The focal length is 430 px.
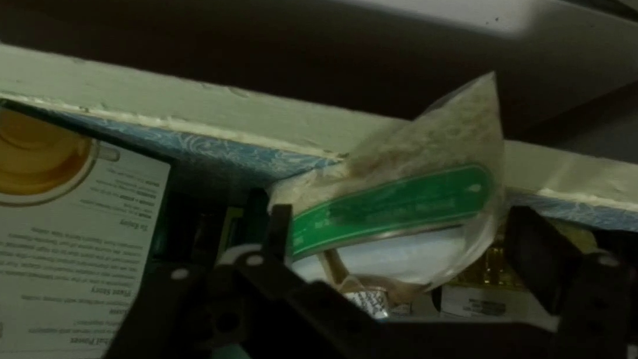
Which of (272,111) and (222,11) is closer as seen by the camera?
(272,111)

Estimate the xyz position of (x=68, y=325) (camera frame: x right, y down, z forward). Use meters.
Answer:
(-0.105, 0.061, 0.181)

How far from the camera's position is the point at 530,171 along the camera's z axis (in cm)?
18.1

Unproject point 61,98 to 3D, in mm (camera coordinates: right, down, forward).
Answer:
(-102, -32, 169)

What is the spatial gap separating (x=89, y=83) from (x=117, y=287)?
92 mm

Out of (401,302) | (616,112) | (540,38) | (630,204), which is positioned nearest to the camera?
(401,302)

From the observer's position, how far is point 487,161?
0.478ft

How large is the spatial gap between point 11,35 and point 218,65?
0.162 meters

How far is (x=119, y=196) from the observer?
201mm

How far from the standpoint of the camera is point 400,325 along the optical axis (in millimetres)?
88

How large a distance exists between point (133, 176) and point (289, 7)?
12.5 centimetres

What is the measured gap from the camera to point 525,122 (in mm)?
337

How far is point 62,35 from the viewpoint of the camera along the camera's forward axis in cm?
31.7

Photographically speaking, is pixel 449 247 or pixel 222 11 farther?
pixel 222 11

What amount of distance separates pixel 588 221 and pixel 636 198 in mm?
35

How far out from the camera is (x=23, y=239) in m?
0.172

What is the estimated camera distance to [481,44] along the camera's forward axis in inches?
9.70

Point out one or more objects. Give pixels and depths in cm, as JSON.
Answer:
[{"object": "chamomile tea box", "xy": [53, 245], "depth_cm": 17.9}]
